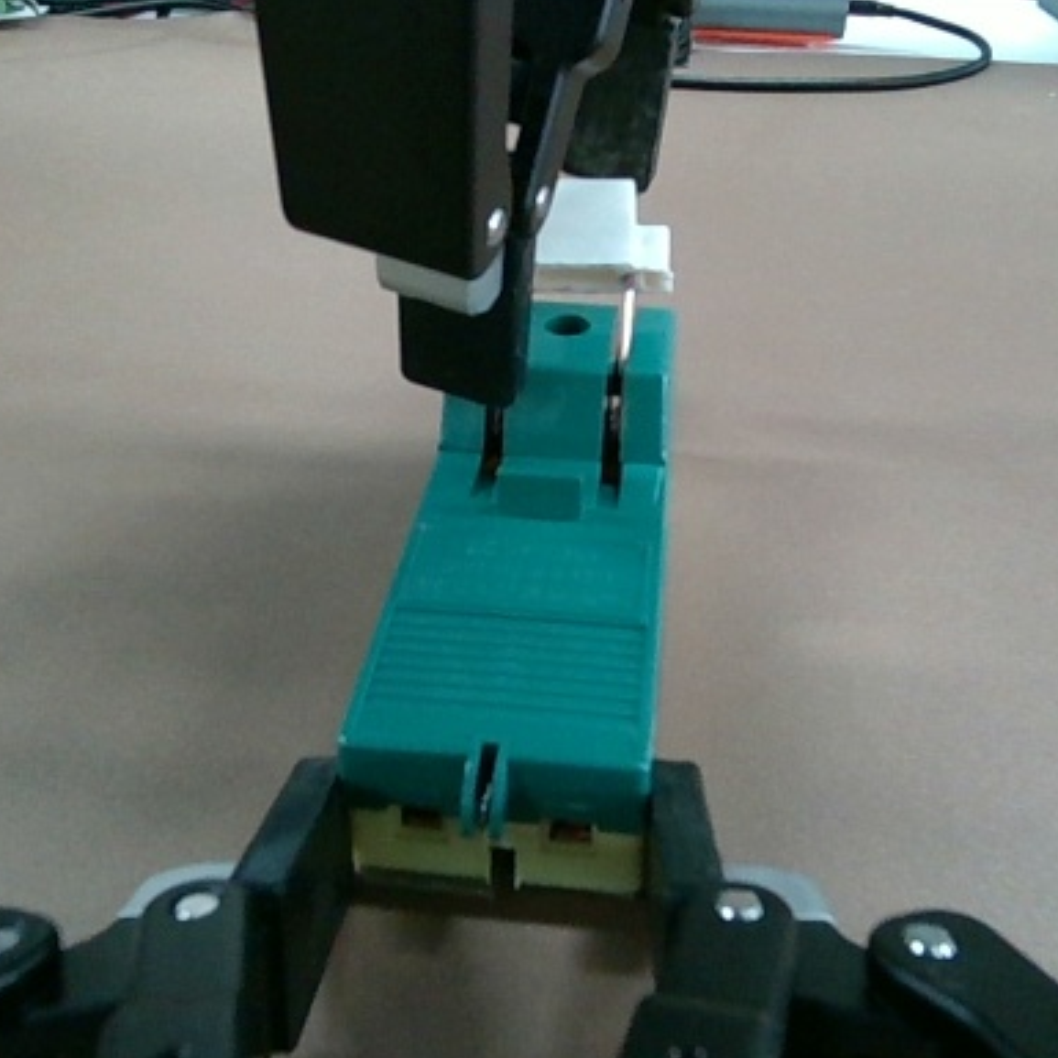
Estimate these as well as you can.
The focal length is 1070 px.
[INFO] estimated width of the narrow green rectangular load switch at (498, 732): 1.6 inches
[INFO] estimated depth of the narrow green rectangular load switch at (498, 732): 5.7 inches
